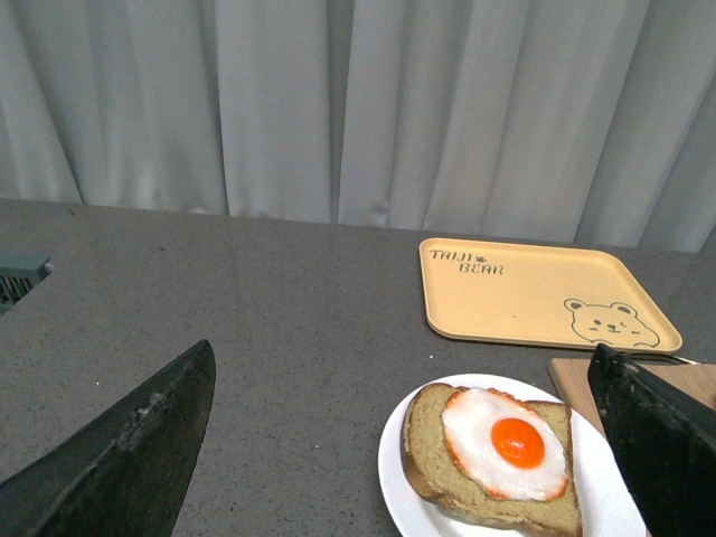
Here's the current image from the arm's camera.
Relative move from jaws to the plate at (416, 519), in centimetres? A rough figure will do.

Right: 3 cm, then down: 25 cm, then forward: 11 cm.

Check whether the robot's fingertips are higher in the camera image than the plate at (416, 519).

Yes.

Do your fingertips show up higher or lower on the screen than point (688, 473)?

Higher.

